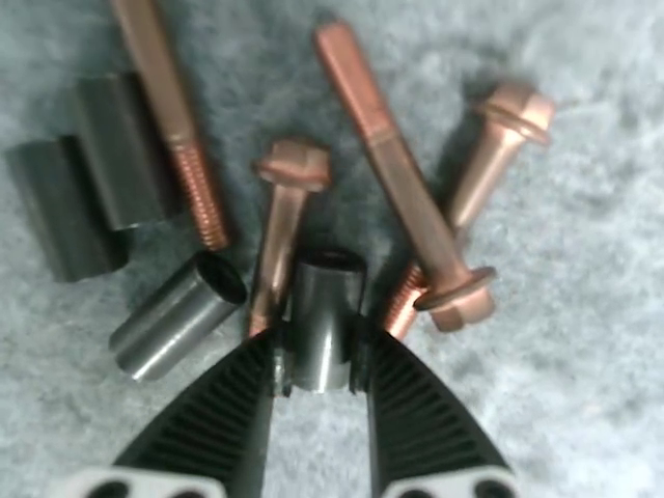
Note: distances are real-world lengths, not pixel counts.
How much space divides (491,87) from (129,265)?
4.06 inches

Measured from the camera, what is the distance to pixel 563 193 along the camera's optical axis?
0.383ft

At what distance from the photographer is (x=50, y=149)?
106 millimetres

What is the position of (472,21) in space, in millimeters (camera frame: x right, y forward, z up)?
(29, 106, 52)

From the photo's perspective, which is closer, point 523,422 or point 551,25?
point 551,25

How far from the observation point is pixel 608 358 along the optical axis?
0.128 m

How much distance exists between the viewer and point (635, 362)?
0.128 metres

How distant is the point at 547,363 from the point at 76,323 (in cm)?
13.2

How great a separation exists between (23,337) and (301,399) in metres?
0.082

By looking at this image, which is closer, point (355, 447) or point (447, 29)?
point (447, 29)

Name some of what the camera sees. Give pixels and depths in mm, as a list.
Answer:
- dark sleeve (327, 296): 109 mm

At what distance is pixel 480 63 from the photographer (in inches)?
4.28

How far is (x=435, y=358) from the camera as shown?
13.1cm

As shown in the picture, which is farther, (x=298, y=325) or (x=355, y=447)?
(x=355, y=447)

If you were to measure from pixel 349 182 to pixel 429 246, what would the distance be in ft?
0.087

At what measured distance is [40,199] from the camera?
10.9cm

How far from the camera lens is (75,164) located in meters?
0.109

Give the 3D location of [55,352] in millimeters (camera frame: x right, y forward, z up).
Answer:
(-83, 135, -30)
